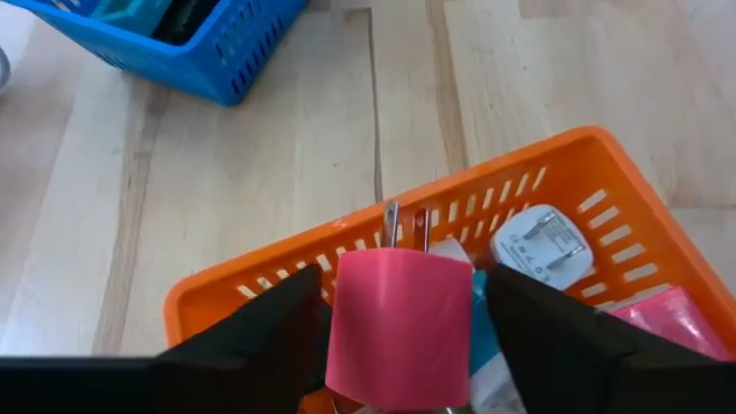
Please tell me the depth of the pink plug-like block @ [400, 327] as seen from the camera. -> 3.5 in
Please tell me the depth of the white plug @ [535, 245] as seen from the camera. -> 5.0 in
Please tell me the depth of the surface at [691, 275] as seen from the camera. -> 4.1 in
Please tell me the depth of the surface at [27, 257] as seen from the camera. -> 7.2 in
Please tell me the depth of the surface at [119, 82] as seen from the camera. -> 8.7 in
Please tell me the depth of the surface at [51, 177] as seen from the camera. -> 7.8 in
